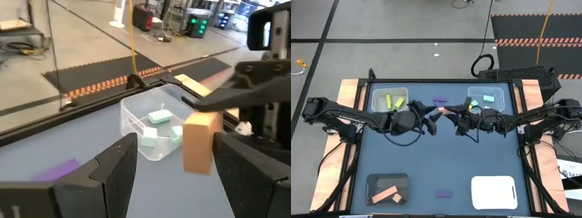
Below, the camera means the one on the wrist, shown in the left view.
the salmon block at (203,143) L/R: right
camera range to the salmon block at (203,143) (inches): 4
